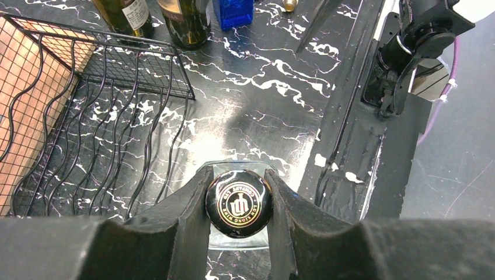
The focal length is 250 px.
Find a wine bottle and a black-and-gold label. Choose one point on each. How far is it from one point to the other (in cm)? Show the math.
Wine bottle: pixel (186, 13), depth ≈ 35.9 cm
Black-and-gold label: pixel (239, 203), depth ≈ 10.8 cm
Difference across the image ≈ 22.6 cm
Depth difference = 35.9 − 10.8 = 25.1 cm
Total distance = √(difference across the image² + depth difference²) = √(22.6² + 25.1²) = 33.8 cm
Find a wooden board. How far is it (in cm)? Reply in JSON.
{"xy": [19, 49], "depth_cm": 41.5}
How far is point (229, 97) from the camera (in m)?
0.420
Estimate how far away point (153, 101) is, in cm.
41.3
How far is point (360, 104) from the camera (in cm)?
42.9
